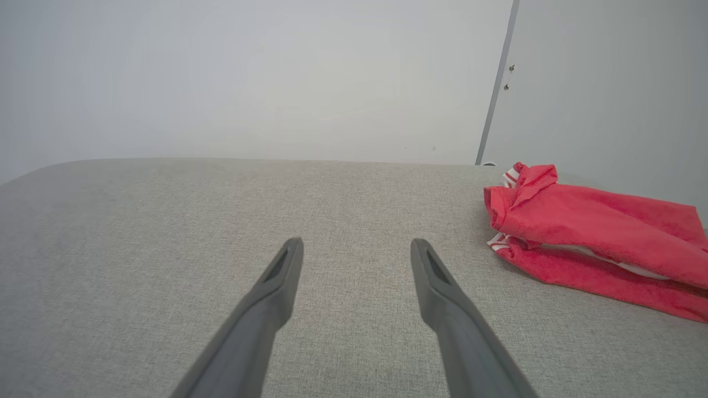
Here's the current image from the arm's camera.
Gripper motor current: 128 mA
Q1. Give the depth of the spot at pixel (66, 319) relative to the camera.
A1. about 217 millimeters

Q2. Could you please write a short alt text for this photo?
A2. A robot gripper faces a grey fabric-like surface with a folded cloth item lying at the right.

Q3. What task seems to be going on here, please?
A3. The gripper seems to be getting ready to handle or fold the cloth item.

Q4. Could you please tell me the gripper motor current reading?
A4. 128 mA

Q5. Quick one: depth of the garment at (586, 226)?
A5. about 228 millimeters

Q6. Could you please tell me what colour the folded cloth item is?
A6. Red with some white

